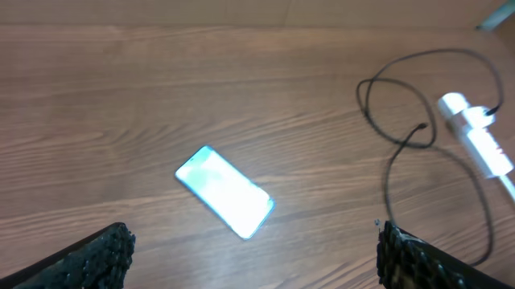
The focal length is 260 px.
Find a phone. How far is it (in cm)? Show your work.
Pixel: (235, 197)
Opposite edges: (191, 157), (261, 222)
Size in pixels = √((261 − 191)² + (222 − 157)²) = 96 px
Actual size ≈ 15.6 cm
Depth = focal length × actual size / size in pixels = 260 × 15.6 / 96 = 42.2 cm
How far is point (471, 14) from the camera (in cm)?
77.7
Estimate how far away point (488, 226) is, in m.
0.505
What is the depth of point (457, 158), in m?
0.567
